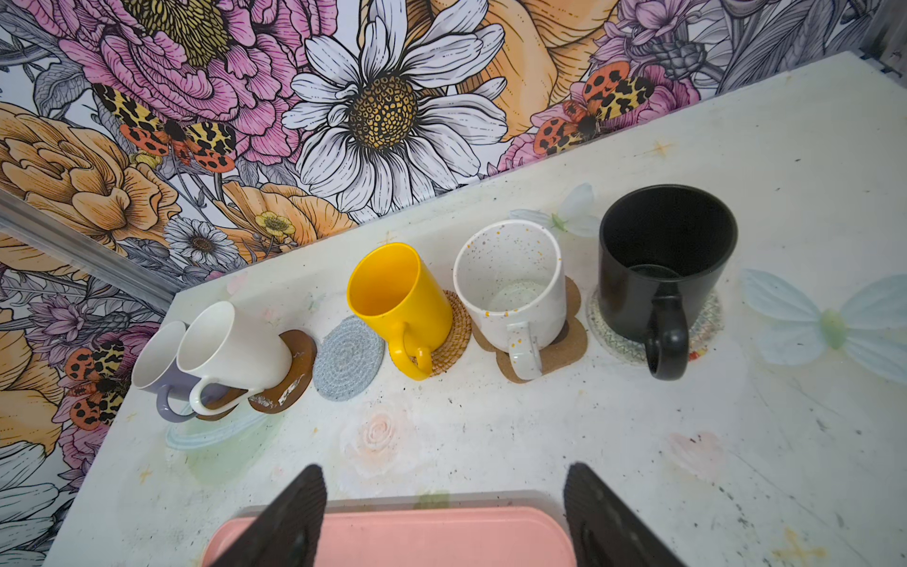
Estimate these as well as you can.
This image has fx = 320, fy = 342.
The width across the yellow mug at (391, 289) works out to 2.9 in.
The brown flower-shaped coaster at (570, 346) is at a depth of 12.0 in.
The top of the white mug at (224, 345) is 4.5 in above the table.
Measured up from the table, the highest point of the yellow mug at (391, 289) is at 4.1 in.
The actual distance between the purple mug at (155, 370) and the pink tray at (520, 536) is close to 19.3 in.
